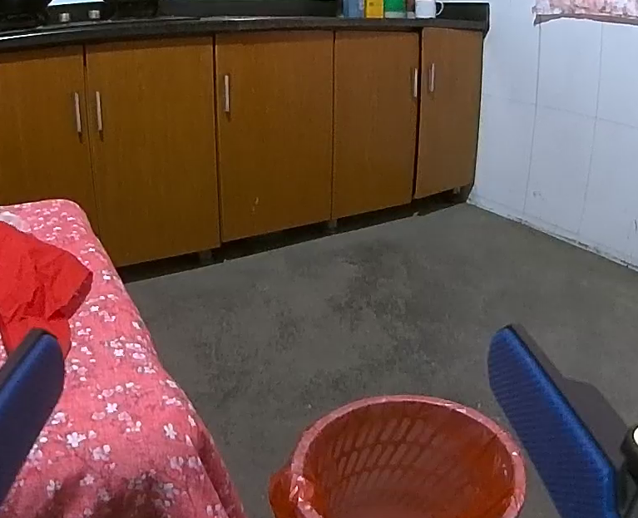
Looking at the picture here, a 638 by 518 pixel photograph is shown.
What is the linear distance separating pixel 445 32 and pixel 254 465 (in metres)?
1.624

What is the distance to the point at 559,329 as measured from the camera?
1.278 m

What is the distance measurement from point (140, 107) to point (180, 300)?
1.825 feet

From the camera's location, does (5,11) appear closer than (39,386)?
No

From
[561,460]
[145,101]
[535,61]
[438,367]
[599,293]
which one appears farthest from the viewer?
[535,61]

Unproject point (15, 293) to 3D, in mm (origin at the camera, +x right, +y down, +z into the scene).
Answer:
(-266, 38, 395)

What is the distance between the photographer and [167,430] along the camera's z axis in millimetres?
326

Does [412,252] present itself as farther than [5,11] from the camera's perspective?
Yes

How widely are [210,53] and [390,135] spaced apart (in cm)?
74.3

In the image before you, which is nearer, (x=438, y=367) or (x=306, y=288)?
(x=438, y=367)

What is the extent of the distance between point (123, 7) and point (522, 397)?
167.2 centimetres

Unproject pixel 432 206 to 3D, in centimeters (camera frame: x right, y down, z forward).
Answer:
(48.7, -21.8, 215.1)

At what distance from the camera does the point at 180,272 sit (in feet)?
5.155

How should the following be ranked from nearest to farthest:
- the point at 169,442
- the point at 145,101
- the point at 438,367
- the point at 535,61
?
1. the point at 169,442
2. the point at 438,367
3. the point at 145,101
4. the point at 535,61

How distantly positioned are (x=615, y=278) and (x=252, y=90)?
1345 mm

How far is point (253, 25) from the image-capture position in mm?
1369

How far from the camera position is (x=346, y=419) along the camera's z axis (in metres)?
0.655

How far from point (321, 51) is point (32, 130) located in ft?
3.004

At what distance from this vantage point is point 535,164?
1850mm

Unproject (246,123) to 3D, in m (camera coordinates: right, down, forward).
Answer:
(-0.217, -0.407, 1.492)

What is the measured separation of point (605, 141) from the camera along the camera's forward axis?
1561 millimetres

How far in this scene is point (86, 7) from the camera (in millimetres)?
1515

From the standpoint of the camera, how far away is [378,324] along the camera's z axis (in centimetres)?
133.6
